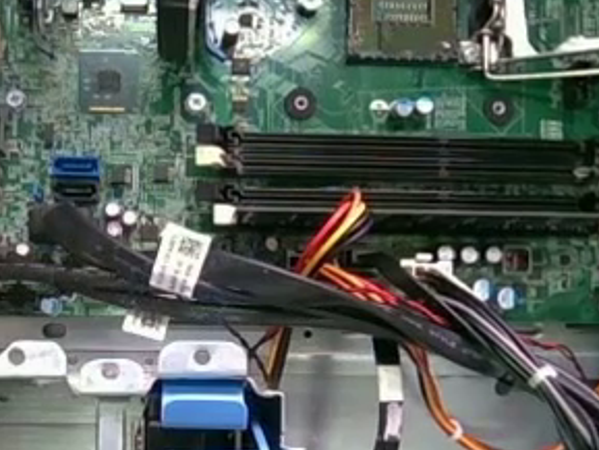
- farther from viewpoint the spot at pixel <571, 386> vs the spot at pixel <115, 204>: The spot at pixel <115, 204>
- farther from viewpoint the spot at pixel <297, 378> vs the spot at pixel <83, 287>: The spot at pixel <297, 378>
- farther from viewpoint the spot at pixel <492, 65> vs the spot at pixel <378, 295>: The spot at pixel <492, 65>
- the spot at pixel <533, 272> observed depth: 322 millimetres
